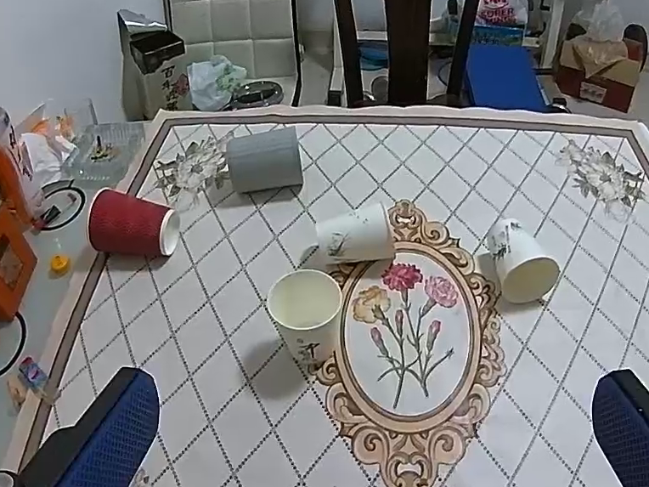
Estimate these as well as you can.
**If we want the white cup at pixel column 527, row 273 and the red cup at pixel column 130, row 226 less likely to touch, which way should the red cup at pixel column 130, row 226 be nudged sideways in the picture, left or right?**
left

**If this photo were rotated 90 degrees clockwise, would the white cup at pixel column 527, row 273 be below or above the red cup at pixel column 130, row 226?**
below

